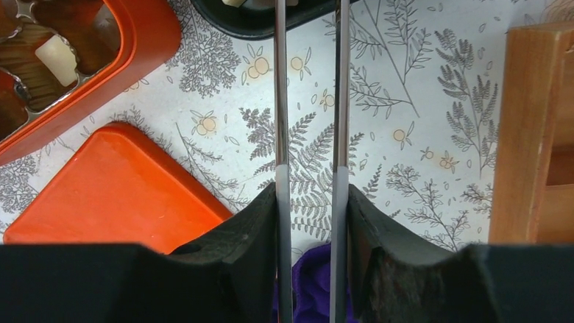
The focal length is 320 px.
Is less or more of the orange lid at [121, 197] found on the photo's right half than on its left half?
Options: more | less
less
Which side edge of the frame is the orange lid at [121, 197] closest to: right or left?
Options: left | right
left
